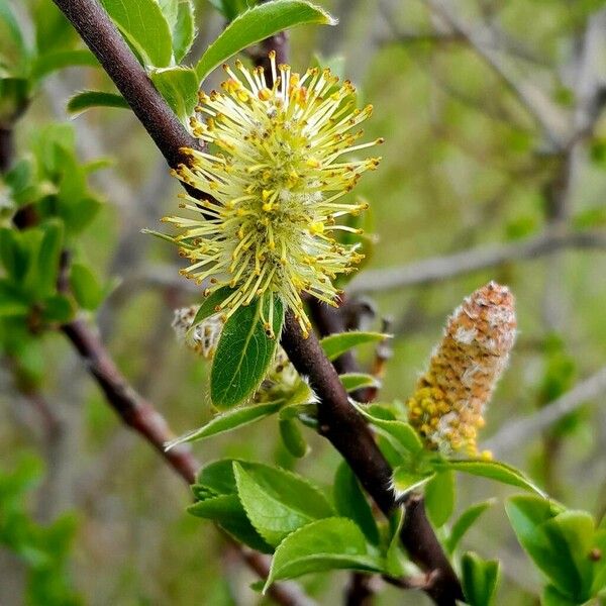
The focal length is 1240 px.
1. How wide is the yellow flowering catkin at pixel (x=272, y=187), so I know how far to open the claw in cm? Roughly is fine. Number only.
2
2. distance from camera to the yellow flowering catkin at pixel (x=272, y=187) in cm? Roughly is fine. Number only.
14
